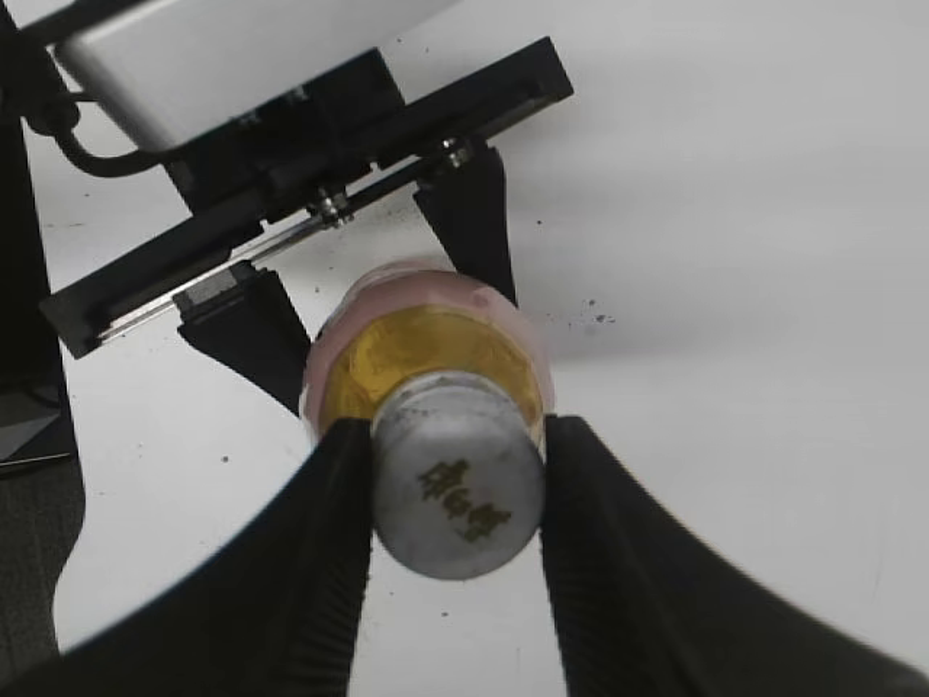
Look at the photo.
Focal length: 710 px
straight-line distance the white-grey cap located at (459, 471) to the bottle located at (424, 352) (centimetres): 4.0
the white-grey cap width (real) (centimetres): 2.5
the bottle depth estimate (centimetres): 14.0
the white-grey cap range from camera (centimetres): 10.3
